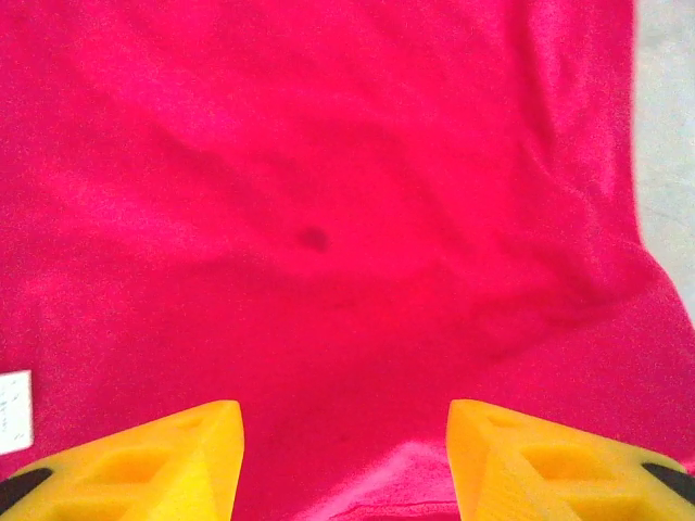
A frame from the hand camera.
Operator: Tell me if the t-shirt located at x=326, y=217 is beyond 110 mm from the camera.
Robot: Yes
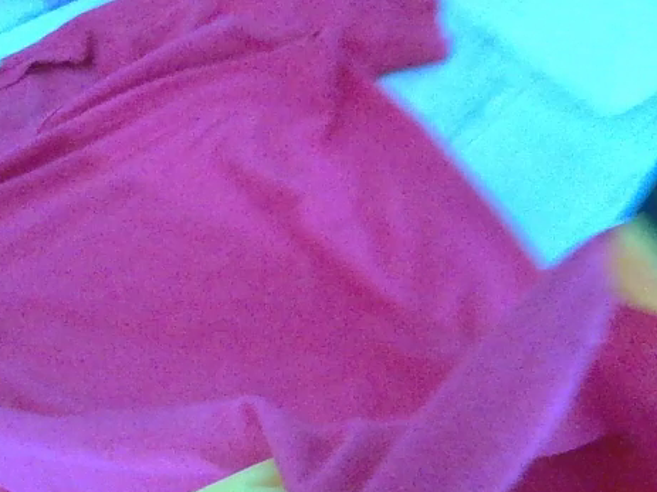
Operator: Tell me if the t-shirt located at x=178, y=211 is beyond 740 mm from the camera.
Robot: No
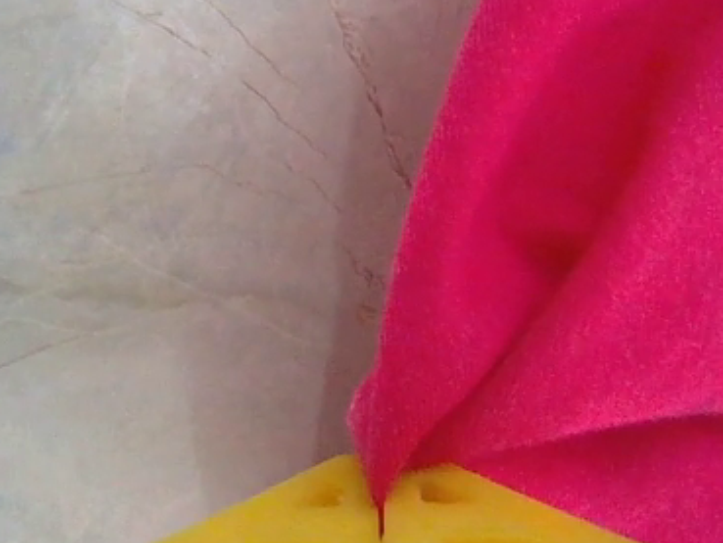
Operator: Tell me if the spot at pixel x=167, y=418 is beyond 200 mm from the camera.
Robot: No
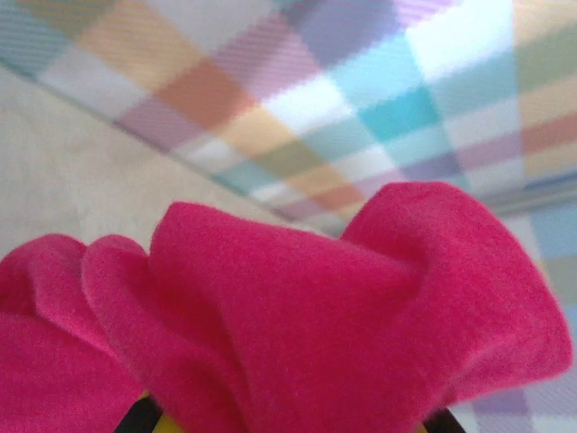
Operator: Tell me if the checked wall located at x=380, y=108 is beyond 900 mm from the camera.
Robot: No
